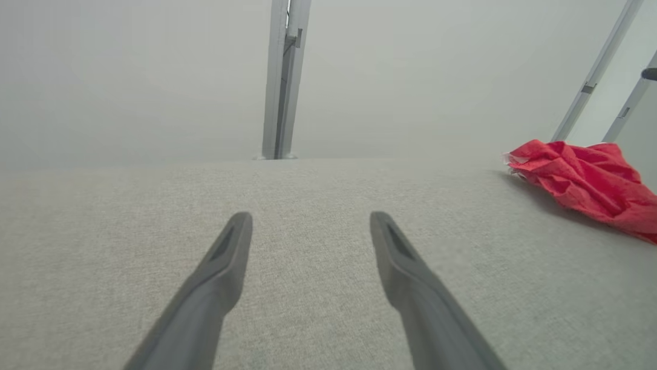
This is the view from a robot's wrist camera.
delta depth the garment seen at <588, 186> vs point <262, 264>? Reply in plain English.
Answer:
The gap is 154 mm.
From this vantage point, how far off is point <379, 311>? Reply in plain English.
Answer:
Maybe 188 mm.
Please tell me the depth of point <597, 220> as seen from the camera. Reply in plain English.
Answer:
I'd say 347 mm.
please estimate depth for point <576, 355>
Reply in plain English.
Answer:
Looks like 189 mm.
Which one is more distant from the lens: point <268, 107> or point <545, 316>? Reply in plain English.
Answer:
Point <268, 107> is farther.
